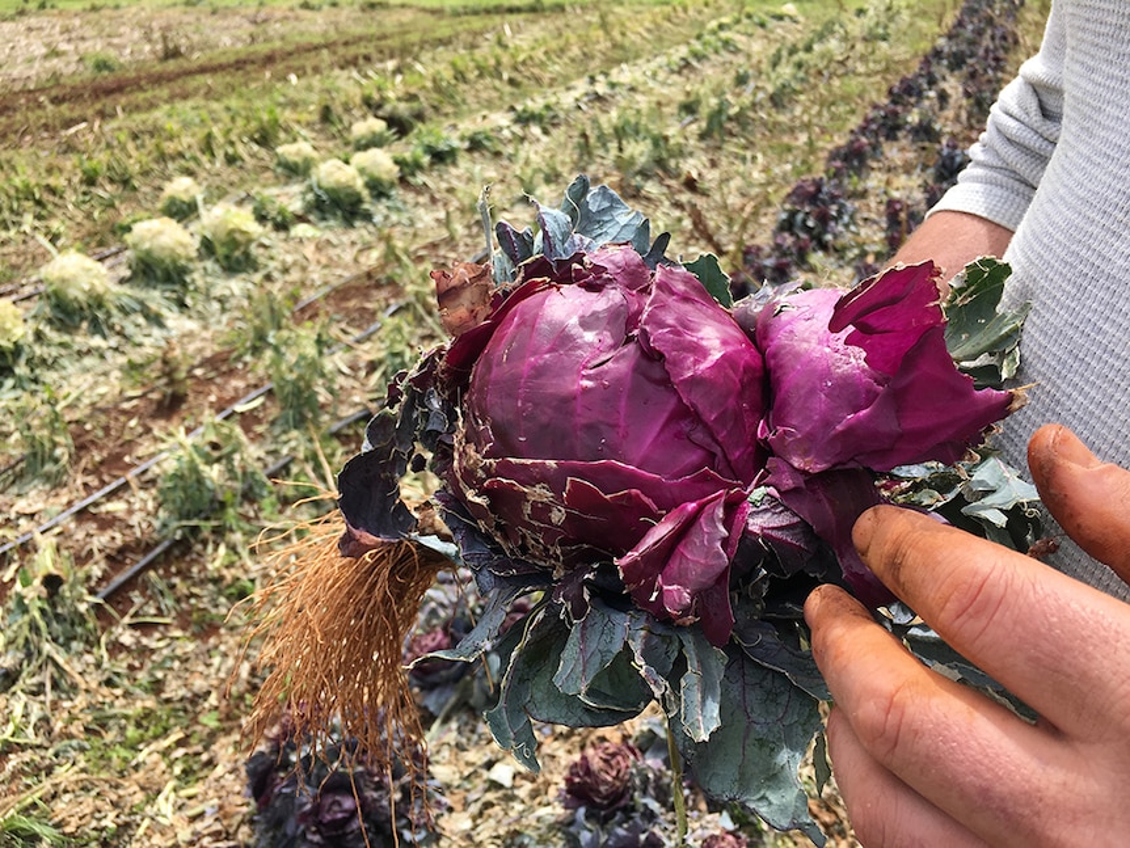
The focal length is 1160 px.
How long is the damaged cabbage head seen at (670,429) in reality? Answer in cm.
26.0
